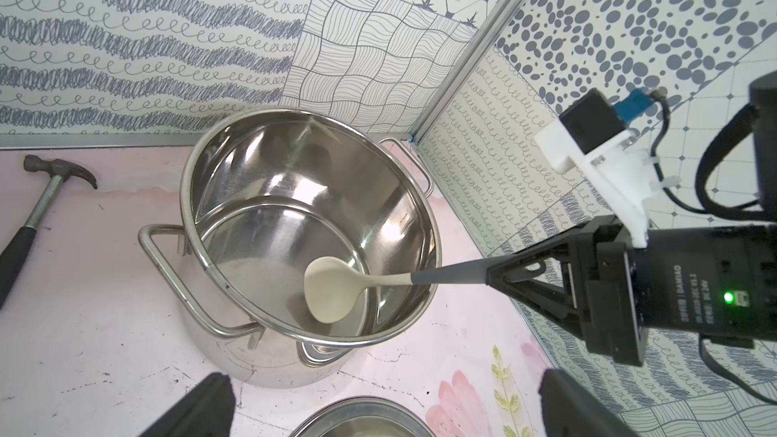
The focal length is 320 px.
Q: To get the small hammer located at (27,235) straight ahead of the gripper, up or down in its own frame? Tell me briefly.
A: It's down in the gripper's frame.
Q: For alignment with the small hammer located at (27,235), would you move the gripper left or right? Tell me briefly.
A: Left, that's it.
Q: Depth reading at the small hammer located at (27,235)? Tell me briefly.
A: About 0.317 m from the camera.
